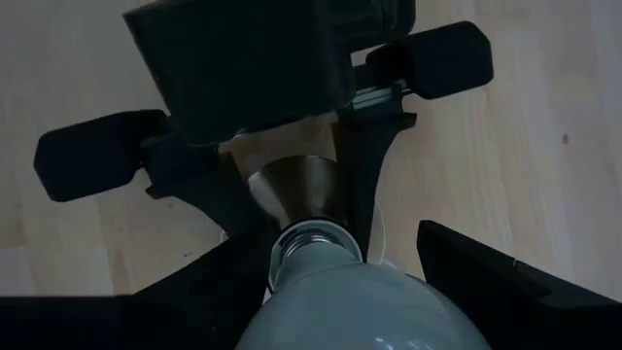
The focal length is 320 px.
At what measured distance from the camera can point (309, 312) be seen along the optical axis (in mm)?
63

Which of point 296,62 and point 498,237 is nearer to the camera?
point 296,62

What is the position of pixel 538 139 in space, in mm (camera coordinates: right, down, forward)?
(159, -26, 220)

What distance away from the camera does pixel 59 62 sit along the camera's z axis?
188 millimetres

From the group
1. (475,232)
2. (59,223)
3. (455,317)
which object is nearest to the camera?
(455,317)

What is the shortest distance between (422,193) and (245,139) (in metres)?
0.121

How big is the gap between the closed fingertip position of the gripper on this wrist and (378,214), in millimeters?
100

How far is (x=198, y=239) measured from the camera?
19.5 centimetres

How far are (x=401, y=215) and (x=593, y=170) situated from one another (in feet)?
0.479

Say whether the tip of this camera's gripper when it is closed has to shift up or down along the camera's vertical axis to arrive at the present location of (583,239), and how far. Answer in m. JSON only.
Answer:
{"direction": "down", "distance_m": 0.026}

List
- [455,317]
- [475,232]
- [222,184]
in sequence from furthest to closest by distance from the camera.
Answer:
1. [475,232]
2. [222,184]
3. [455,317]

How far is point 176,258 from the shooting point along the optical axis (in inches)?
7.63

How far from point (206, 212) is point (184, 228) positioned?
6.4cm

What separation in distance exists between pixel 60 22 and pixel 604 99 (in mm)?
366

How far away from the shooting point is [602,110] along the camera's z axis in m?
0.225

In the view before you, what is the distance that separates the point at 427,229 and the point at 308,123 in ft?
0.402

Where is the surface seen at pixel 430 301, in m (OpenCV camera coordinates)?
(0.024, 0.026, 0.065)

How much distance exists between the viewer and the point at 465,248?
0.267ft

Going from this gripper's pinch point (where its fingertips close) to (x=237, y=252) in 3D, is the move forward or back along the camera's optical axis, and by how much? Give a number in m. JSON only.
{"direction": "back", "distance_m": 0.030}

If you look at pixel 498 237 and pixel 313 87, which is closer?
pixel 313 87

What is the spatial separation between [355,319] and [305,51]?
60mm

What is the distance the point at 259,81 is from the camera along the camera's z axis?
7.9cm

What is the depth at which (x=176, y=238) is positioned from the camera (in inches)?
7.64

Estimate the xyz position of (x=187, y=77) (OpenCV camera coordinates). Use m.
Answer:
(-0.031, -0.025, 0.078)

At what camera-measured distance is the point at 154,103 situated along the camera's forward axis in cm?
19.3

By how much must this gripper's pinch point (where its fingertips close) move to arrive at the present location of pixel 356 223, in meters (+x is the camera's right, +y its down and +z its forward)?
(0.011, 0.005, 0.049)
